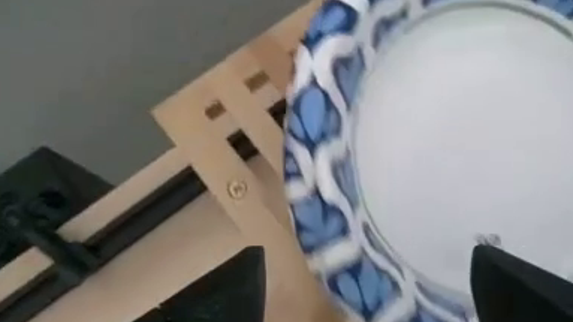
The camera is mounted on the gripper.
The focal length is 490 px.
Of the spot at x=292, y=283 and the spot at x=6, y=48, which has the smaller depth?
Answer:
the spot at x=292, y=283
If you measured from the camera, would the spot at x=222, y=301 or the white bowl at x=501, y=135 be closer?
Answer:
the spot at x=222, y=301
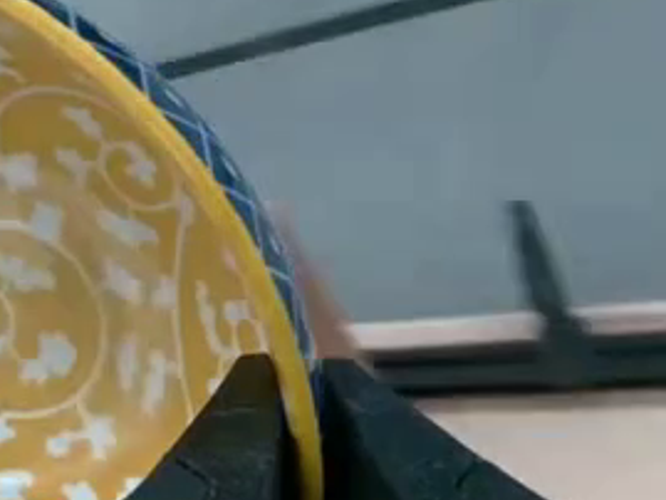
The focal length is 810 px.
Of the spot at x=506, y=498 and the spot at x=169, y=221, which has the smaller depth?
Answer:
the spot at x=506, y=498
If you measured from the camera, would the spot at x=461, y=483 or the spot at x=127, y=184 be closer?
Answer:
the spot at x=461, y=483
